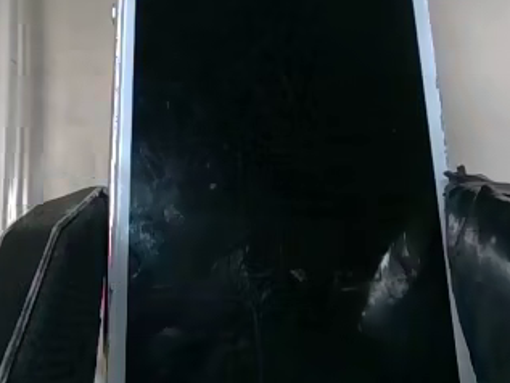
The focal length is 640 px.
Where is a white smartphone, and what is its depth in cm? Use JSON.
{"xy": [290, 377], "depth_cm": 9.0}
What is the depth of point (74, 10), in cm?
13.1
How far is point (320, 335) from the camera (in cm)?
9.2
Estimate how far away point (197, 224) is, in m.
0.10
